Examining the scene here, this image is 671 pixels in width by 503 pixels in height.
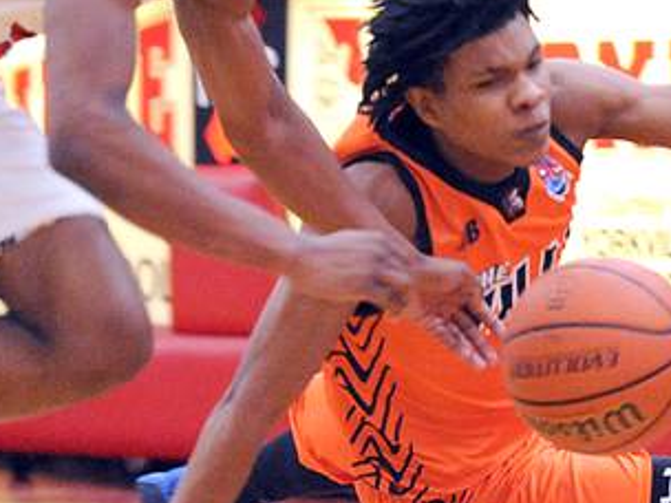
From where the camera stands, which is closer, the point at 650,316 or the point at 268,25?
the point at 650,316

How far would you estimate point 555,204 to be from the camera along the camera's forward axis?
868 centimetres

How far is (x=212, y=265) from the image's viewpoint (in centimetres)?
1293

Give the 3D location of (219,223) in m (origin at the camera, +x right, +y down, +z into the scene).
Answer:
(-0.17, -0.04, 7.32)

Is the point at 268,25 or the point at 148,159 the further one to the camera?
the point at 268,25

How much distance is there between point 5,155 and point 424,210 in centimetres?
76

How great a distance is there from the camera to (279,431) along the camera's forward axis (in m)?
9.91

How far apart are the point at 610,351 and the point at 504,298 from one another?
0.82m

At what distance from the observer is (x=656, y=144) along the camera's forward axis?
885 centimetres

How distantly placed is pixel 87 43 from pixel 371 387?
1395 millimetres

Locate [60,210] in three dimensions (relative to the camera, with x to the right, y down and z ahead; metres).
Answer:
(-0.48, -0.07, 8.63)

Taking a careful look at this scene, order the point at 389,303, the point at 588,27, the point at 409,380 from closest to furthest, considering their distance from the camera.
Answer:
the point at 389,303
the point at 409,380
the point at 588,27

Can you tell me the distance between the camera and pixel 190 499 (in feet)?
27.4

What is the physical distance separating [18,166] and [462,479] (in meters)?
0.96

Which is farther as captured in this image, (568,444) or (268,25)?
(268,25)

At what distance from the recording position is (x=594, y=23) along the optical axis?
1201 centimetres

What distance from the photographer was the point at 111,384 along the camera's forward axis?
8534 millimetres

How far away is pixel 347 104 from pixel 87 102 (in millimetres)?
5230

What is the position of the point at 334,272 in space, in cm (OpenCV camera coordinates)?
(0, 3, 717)

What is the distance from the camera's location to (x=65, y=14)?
7.42 m

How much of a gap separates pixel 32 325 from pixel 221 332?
4428 millimetres

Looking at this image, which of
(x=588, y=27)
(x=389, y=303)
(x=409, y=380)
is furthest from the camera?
(x=588, y=27)

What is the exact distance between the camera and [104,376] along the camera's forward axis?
8487mm
